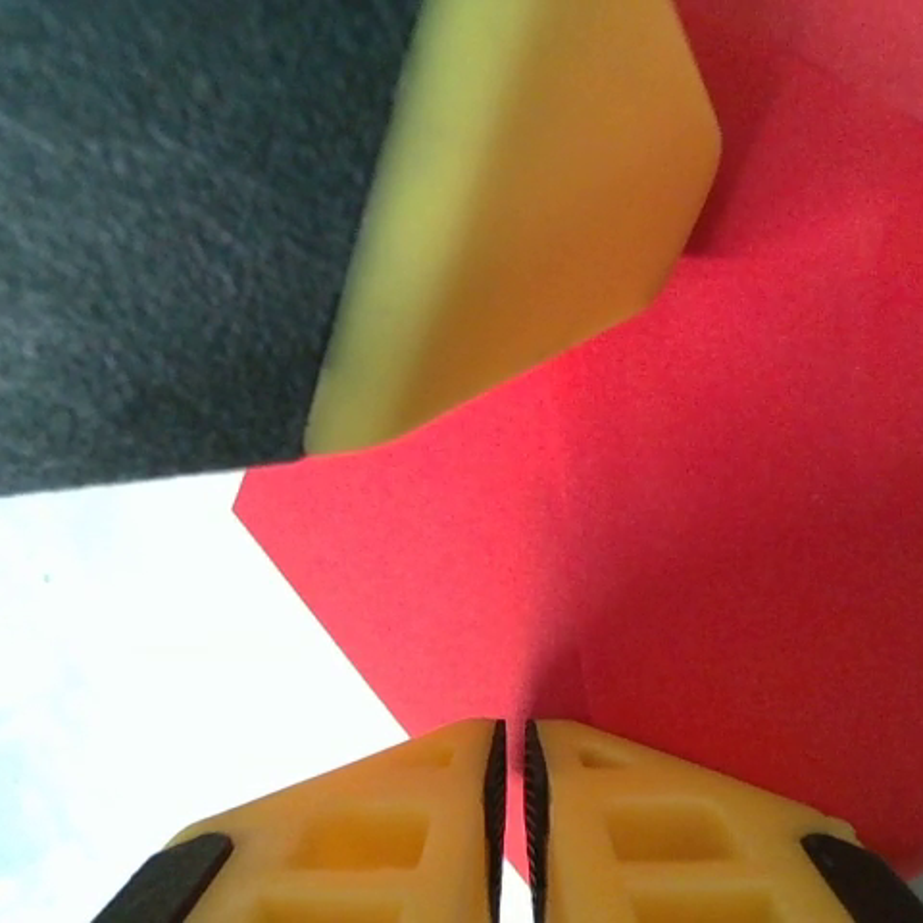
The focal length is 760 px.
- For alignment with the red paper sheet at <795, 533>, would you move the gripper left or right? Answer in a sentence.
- Relative to the gripper, the red paper sheet at <795, 533> is on the right.
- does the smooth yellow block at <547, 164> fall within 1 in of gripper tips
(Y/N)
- N
